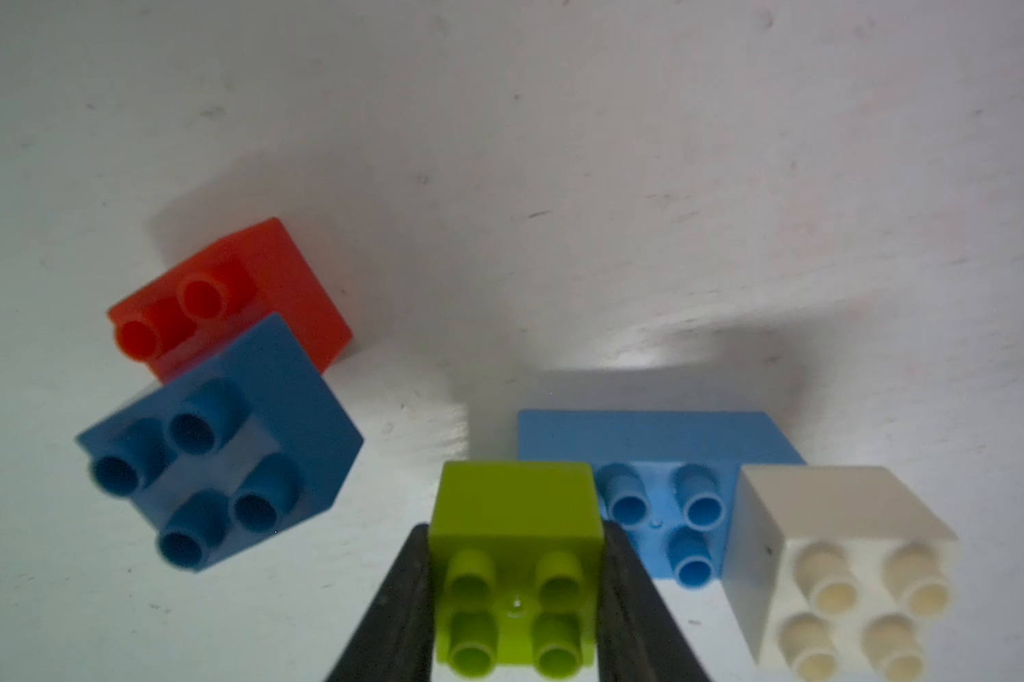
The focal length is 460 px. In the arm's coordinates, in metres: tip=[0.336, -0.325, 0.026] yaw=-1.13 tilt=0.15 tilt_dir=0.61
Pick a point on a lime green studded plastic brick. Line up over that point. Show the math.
Lime green studded plastic brick: at (517, 507)
Spot straight below the gripper: (521, 548)
Offset right in the image ≈ -0.001 m
Offset up in the image ≈ 0.015 m
Image right, in the arm's axes = (cos(yaw), sin(yaw)) = (cos(-1.13), sin(-1.13)) = (0.427, -0.904)
Image up, in the arm's axes = (-sin(yaw), cos(yaw)) = (0.904, 0.427)
Move = offset right · image right + offset up · image up = -0.001 · (0.427, -0.904) + 0.015 · (0.904, 0.427) = (0.013, 0.007) m
Goal = tip + move = (0.336, -0.325) + (0.013, 0.007) = (0.349, -0.318) m
Distance to move = √(0.013² + 0.007²) = 0.015 m
Lined up to begin with (within 0.02 m)? 0.015 < 0.02, so yes
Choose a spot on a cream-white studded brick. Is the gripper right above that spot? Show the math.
Cream-white studded brick: at (845, 565)
Spot straight below the gripper: (521, 548)
Offset right in the image ≈ 0.055 m
Offset up in the image ≈ 0.012 m, ignoring height (the point only appears below the landing spot because of the viewpoint)
Image right, in the arm's axes = (cos(yaw), sin(yaw)) = (cos(-1.13), sin(-1.13)) = (0.427, -0.904)
Image up, in the arm's axes = (-sin(yaw), cos(yaw)) = (0.904, 0.427)
Move = offset right · image right + offset up · image up = 0.055 · (0.427, -0.904) + 0.012 · (0.904, 0.427) = (0.034, -0.045) m
Goal = tip + move = (0.336, -0.325) + (0.034, -0.045) = (0.370, -0.370) m
Distance to move = √(0.034² + (-0.045)²) = 0.056 m
Lined up (within 0.02 m)? 0.056 ≥ 0.02, so no
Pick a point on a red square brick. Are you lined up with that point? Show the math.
Red square brick: at (277, 280)
Spot straight below the gripper: (521, 548)
Offset right in the image ≈ -0.048 m
Offset up in the image ≈ 0.051 m
Image right, in the arm's axes = (cos(yaw), sin(yaw)) = (cos(-1.13), sin(-1.13)) = (0.427, -0.904)
Image up, in the arm's axes = (-sin(yaw), cos(yaw)) = (0.904, 0.427)
Move = offset right · image right + offset up · image up = -0.048 · (0.427, -0.904) + 0.051 · (0.904, 0.427) = (0.026, 0.065) m
Goal = tip + move = (0.336, -0.325) + (0.026, 0.065) = (0.362, -0.260) m
Distance to move = √(0.026² + 0.065²) = 0.070 m
Lined up (within 0.02 m)? 0.070 ≥ 0.02, so no
